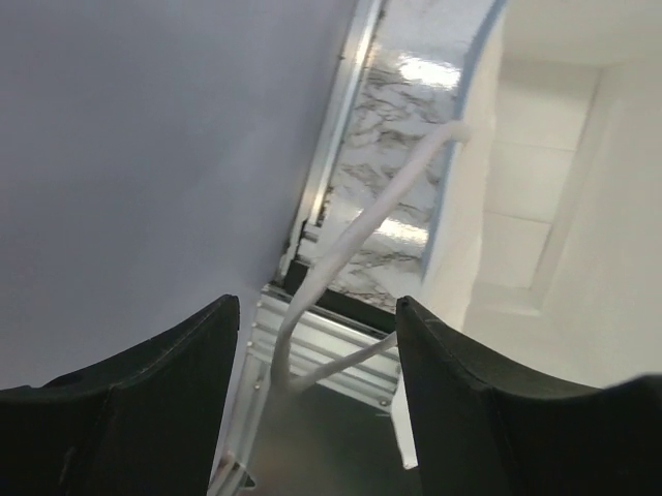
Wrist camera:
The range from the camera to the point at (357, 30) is 0.386 m.
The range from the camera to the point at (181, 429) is 0.094 m.
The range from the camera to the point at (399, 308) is 0.150 m.
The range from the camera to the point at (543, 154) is 0.367 m.
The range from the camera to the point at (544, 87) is 0.350 m.
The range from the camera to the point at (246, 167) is 0.295 m.
